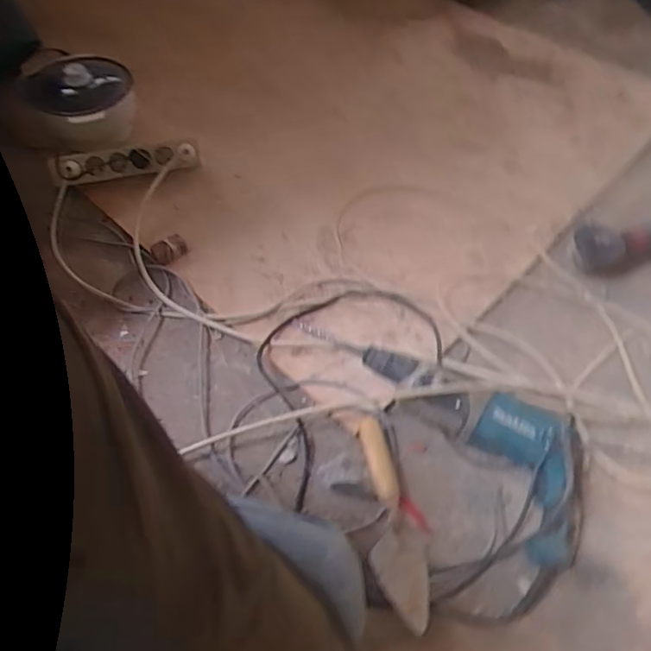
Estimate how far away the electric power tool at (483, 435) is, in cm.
83.6
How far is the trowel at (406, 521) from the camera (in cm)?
76.6
